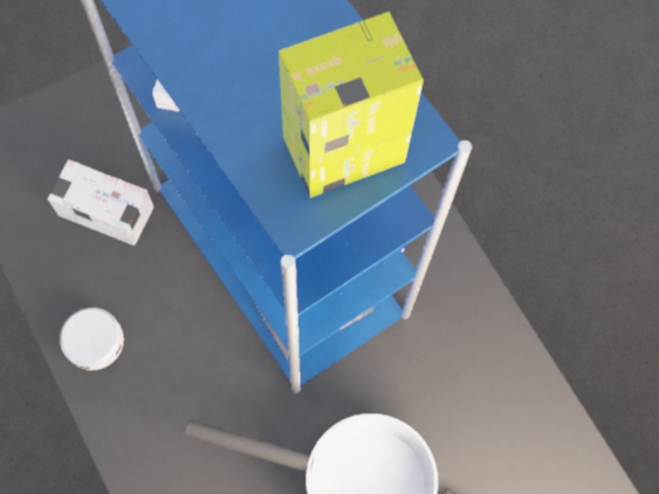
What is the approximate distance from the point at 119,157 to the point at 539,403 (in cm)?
72.9

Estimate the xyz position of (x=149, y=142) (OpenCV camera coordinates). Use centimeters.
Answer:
(-24.1, -14.0, 132.7)

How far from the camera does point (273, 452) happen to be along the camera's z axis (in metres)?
1.293

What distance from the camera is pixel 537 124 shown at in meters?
2.296

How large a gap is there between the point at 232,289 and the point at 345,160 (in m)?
0.658

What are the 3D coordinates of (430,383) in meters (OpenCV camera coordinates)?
(0.145, 0.196, 1.432)

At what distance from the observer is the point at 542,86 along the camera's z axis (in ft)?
7.640

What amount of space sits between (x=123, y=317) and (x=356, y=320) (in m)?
0.341

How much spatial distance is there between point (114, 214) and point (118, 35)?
1.042 meters

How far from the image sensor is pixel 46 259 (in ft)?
4.857

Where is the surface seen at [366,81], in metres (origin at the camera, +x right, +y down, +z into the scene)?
(0.028, -0.125, 0.752)

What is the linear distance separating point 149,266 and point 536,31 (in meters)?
1.296

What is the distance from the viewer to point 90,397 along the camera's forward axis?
141.5cm

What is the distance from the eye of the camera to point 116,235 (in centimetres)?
147.9

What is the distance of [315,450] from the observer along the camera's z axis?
130.4cm

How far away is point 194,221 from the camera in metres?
1.499

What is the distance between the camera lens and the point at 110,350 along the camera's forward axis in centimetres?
140.2
